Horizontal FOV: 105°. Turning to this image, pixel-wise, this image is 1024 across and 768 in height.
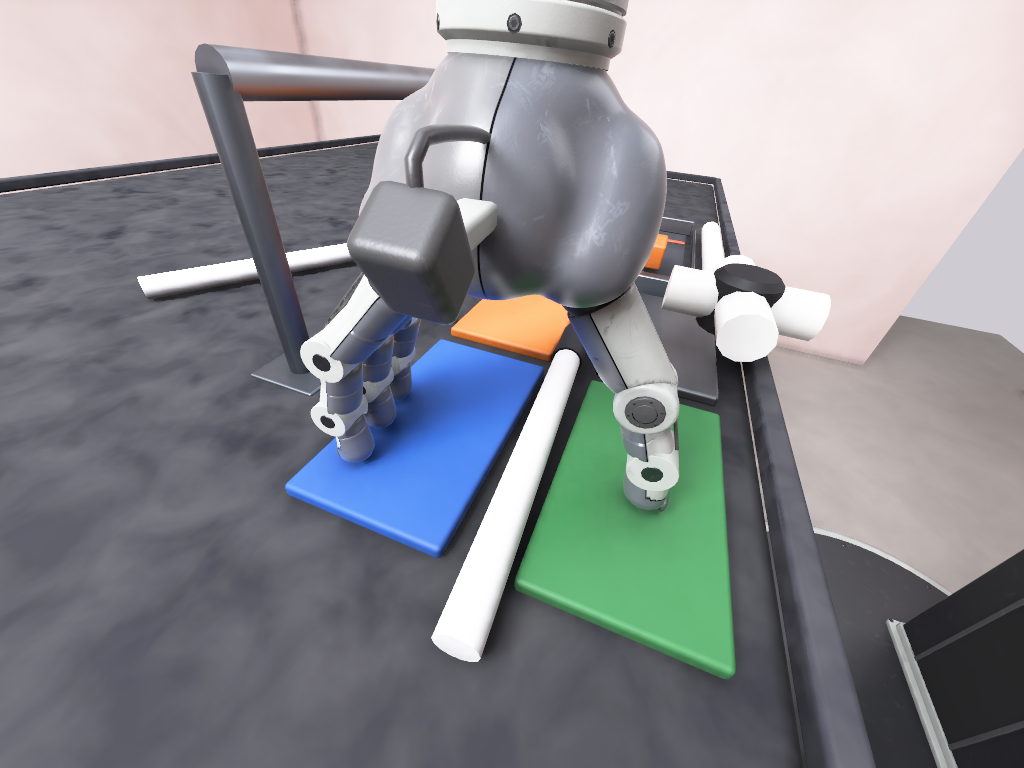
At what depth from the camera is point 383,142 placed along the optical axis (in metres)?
0.141

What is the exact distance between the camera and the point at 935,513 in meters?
1.199

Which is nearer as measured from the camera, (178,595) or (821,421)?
(178,595)

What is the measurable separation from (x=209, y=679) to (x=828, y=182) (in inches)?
84.61

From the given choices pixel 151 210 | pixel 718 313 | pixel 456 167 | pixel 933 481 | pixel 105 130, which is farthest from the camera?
pixel 105 130

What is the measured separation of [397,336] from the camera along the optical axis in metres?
0.243

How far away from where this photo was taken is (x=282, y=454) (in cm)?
25.1

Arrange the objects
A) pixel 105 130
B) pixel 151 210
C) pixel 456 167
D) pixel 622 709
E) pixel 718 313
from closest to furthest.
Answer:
pixel 456 167 → pixel 622 709 → pixel 718 313 → pixel 151 210 → pixel 105 130

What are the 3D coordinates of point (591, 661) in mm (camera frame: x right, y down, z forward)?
(35, 121, 173)

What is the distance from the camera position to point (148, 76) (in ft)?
4.805

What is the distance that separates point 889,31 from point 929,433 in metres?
1.401

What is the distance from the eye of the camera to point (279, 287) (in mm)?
270

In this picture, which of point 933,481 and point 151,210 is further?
point 933,481

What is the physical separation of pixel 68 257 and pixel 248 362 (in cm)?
35.0

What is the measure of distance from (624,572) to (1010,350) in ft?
10.604

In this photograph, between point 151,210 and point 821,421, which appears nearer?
point 151,210

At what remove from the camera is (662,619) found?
0.179 metres

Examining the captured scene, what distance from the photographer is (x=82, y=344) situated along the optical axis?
32.7 centimetres

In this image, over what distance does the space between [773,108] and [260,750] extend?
208.6cm

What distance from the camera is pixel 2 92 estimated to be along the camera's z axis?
116.8 centimetres

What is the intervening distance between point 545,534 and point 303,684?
0.120 m

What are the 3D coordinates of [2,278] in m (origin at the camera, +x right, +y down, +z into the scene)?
(-0.524, -0.108, 0.407)

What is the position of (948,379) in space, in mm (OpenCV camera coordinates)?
(2012, -21, 1823)
